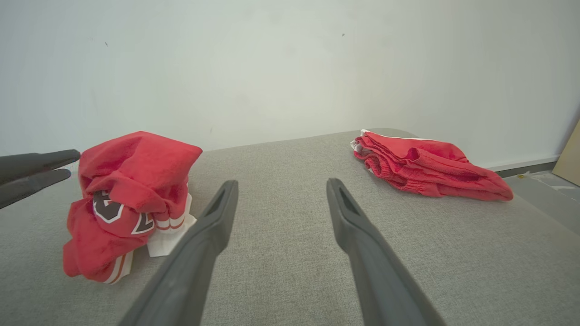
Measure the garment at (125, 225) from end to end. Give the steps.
Real size ≈ 14.8 cm
Edge pixels: (113, 282), (145, 132)
Size in the image = sqrt((145 - 113)^2 + (282 - 132)^2) = 153 px
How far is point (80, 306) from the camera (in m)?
0.19
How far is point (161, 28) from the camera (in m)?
0.50
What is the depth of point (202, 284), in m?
0.07
